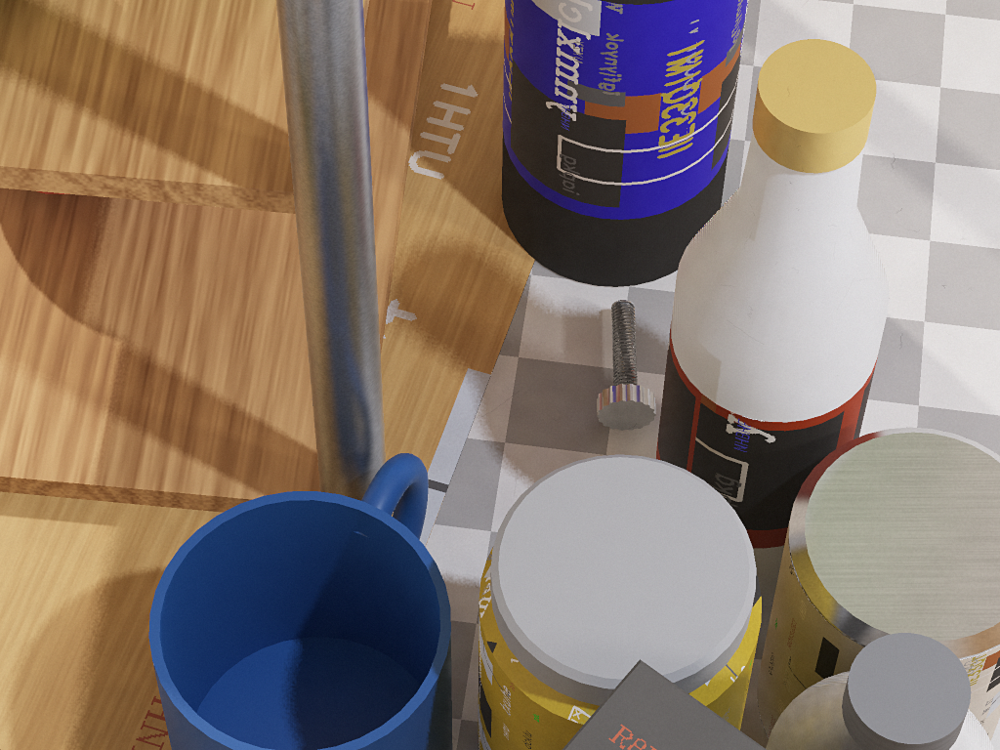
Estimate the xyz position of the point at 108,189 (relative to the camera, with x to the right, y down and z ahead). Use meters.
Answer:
(-0.106, -0.050, 0.764)

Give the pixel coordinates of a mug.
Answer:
(308, 624)

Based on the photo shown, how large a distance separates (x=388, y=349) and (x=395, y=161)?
0.231ft

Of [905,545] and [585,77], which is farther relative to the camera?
[585,77]

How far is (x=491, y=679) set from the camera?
2.535 ft

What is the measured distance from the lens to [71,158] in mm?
761

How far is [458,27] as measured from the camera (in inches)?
40.10

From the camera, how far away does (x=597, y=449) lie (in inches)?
36.51

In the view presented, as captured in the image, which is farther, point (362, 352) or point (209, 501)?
point (209, 501)

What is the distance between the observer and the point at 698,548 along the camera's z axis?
2.472ft

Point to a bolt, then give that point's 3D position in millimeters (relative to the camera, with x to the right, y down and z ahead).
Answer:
(625, 393), at (41, 6, 917)

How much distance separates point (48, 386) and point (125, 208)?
74 millimetres

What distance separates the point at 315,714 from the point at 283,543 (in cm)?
6.8

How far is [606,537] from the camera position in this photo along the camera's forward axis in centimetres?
75.5

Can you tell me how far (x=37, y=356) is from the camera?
36.66 inches

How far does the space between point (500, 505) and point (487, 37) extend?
19.2cm

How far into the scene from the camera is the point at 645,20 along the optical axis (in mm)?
839

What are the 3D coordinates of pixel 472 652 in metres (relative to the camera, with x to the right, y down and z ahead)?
(-0.009, 0.087, 0.888)
